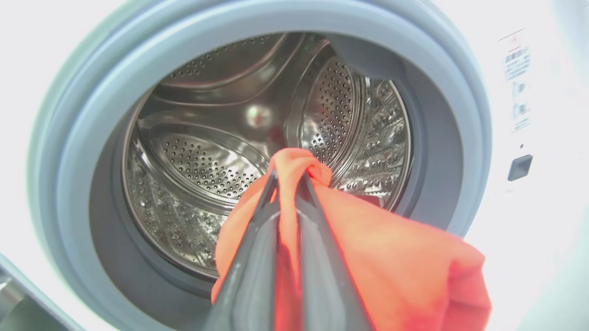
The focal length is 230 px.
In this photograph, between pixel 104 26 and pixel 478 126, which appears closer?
pixel 104 26

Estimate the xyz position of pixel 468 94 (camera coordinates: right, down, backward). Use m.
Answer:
(0.122, -0.046, -0.154)

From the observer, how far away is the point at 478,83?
0.147 meters

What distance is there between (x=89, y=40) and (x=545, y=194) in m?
0.368

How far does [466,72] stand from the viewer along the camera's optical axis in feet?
0.466

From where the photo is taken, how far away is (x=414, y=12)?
12.0 cm

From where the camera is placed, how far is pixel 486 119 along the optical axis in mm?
163

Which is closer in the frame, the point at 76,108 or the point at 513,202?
the point at 76,108

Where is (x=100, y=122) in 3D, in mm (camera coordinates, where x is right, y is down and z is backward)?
(-103, -20, -119)

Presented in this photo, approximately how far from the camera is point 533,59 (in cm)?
14.6

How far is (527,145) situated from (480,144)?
4.4 cm

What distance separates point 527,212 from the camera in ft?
0.703

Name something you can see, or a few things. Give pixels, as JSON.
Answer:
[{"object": "steel drum", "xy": [207, 161]}]

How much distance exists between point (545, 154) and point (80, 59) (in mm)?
338

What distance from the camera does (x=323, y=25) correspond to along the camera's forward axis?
4.71 inches

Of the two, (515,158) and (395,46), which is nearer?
(395,46)

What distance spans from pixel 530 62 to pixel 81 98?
0.913 feet

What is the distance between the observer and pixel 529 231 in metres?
0.223
